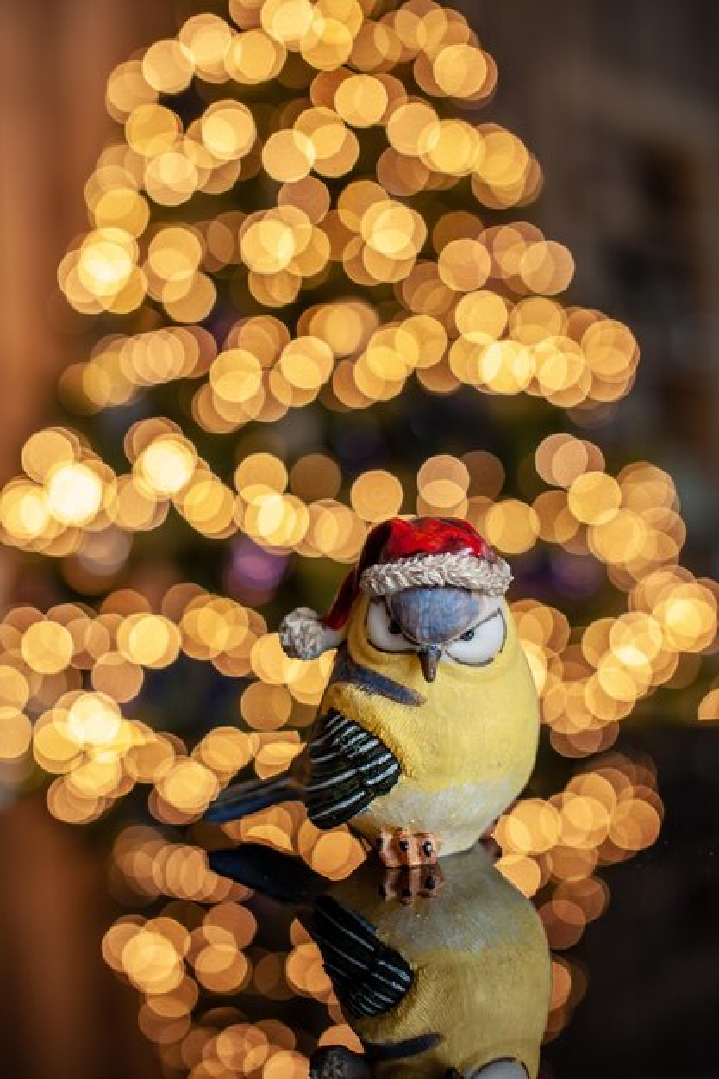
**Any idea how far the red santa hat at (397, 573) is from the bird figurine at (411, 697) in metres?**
0.039 meters.

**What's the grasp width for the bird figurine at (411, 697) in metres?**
0.078 meters.

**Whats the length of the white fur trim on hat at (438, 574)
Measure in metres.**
0.043 meters.

